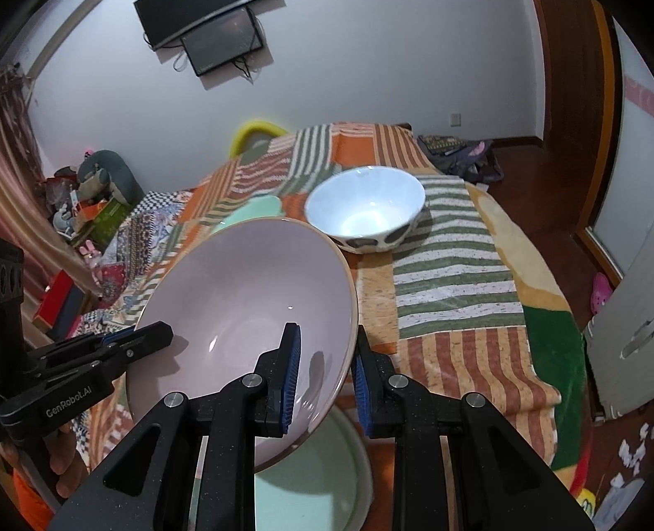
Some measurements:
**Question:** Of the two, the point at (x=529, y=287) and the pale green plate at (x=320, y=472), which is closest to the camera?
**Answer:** pale green plate at (x=320, y=472)

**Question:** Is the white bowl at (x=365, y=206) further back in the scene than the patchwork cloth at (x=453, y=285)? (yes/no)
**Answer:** Yes

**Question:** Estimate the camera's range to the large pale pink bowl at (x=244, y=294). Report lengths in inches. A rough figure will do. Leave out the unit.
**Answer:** 7

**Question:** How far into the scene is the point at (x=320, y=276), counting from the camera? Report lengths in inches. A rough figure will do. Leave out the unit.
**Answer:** 5

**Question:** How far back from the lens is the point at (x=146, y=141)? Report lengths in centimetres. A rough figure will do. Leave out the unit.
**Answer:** 118

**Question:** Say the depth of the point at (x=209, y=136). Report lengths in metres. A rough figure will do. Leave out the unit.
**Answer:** 1.27

